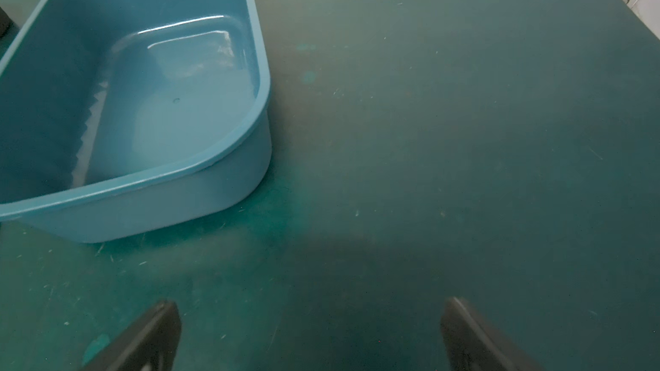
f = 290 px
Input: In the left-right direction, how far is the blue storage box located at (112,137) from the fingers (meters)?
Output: 0.151 meters to the left.
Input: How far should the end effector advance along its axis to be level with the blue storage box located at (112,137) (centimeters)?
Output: 14.6 centimeters.
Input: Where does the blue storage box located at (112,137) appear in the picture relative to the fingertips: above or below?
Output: Above.
